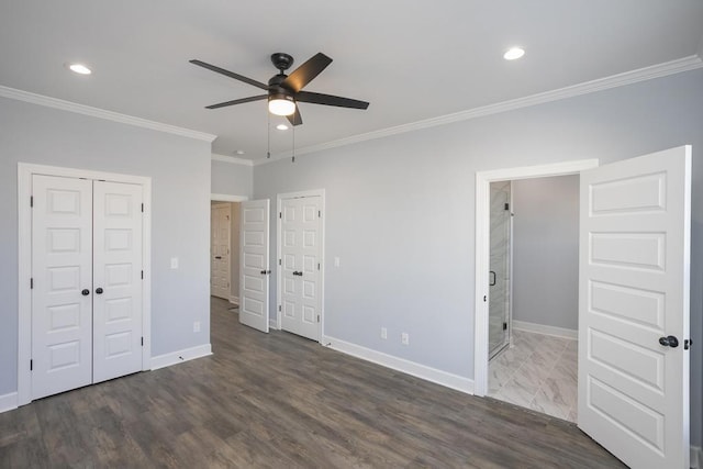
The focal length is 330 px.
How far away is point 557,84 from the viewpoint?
2.75 m

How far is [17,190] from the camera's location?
3.04 metres

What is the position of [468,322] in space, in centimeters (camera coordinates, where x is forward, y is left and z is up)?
(341, -120, -90)

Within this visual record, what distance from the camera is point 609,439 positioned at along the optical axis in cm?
244

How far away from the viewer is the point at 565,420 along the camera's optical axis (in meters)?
2.87

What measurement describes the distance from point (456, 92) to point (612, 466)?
10.0 feet

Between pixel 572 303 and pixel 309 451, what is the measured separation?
464 centimetres

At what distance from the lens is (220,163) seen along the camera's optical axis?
5.48m

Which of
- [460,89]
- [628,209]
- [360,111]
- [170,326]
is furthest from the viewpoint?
[170,326]

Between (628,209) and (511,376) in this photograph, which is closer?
(628,209)

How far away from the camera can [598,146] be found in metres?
2.74

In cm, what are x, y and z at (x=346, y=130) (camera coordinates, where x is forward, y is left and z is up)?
(410, 6, 129)

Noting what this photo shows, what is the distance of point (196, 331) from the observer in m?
4.27

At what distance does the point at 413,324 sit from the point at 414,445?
4.73 ft

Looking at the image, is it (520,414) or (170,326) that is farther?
(170,326)

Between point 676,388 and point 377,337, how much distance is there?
2.74m

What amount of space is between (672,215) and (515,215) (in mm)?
3710

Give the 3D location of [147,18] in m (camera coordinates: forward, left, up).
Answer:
(1.94, 1.19, 1.26)

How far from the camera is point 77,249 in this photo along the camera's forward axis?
3363mm

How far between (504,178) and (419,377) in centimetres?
232

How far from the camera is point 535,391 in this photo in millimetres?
3406

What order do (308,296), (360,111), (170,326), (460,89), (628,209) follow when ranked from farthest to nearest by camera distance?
(308,296)
(170,326)
(360,111)
(460,89)
(628,209)
